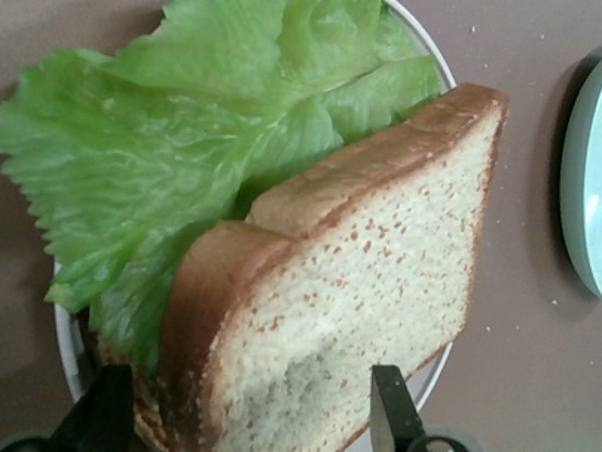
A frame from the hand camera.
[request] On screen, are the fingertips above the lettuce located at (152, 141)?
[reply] no
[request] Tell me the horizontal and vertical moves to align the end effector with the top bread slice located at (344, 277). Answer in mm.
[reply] 26 mm to the right / 32 mm up
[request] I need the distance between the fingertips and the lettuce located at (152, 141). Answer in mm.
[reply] ~76 mm
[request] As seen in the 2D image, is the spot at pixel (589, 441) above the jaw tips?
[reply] no
